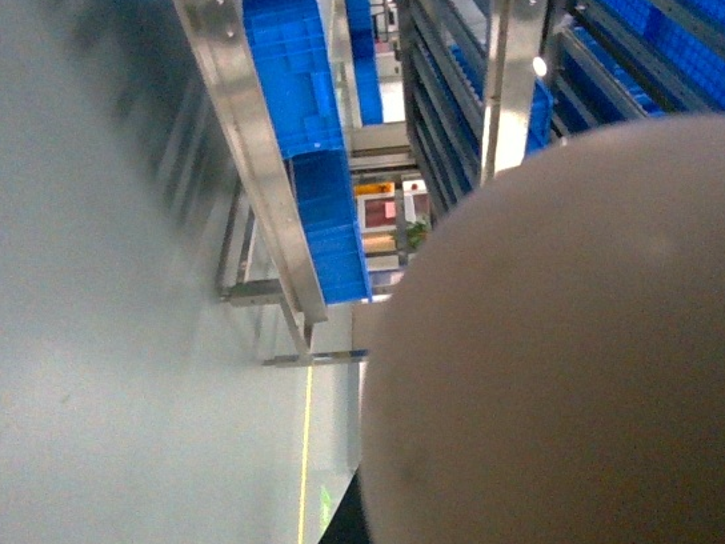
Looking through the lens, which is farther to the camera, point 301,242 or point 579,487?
point 301,242

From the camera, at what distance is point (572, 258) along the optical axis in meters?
0.07

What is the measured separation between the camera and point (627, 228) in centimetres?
7.1

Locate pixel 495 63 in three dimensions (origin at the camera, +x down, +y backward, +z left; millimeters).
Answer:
(-401, -1038, -256)

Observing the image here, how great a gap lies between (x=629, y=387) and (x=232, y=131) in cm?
117.6

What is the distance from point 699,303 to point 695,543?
2.9 centimetres

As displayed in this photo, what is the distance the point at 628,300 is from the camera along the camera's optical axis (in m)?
0.07

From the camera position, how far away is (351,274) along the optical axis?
5.171 ft

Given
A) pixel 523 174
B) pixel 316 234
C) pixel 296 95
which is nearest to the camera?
pixel 523 174

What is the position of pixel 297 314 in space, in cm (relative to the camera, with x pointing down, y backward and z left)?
(13.1, -165.3, 19.5)

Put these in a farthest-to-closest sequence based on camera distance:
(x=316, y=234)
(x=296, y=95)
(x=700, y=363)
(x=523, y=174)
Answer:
(x=316, y=234) > (x=296, y=95) > (x=523, y=174) > (x=700, y=363)

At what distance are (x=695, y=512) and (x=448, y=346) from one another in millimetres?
37

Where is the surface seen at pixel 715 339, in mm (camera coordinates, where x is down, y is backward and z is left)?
(8, -62, -43)

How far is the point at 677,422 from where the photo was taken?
0.06 metres

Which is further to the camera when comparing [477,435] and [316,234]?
[316,234]

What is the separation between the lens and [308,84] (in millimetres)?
1171

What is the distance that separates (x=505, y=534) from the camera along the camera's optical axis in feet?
0.22

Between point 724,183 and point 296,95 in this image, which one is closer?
point 724,183

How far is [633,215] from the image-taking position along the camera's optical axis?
72mm

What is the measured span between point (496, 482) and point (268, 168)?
1.22 metres

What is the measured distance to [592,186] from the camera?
0.254 feet

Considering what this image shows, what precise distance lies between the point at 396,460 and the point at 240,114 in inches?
44.76

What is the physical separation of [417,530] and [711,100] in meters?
1.51
